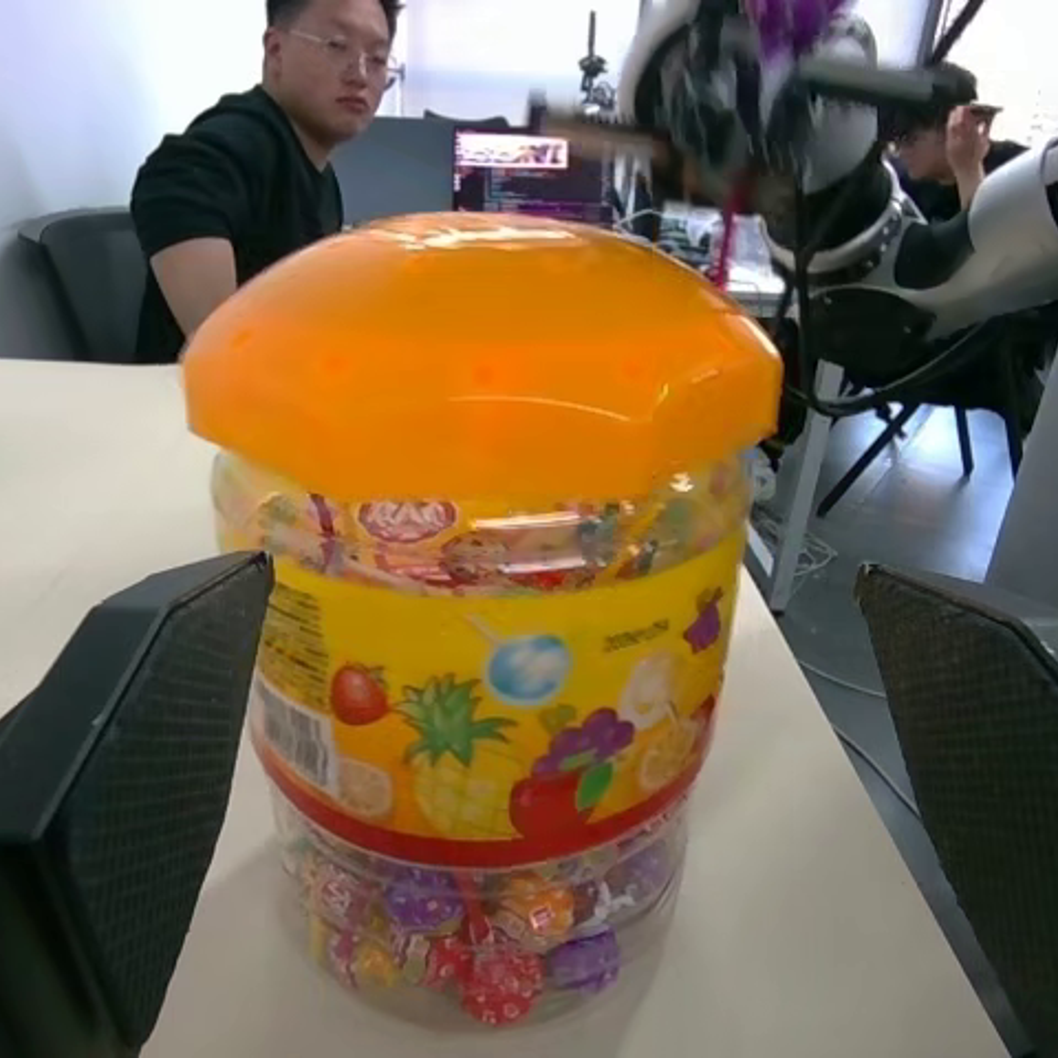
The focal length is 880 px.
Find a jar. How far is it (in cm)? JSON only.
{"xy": [488, 618], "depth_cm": 16.5}
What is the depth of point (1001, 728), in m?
0.07
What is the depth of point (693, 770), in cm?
22.0
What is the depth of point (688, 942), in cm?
27.8
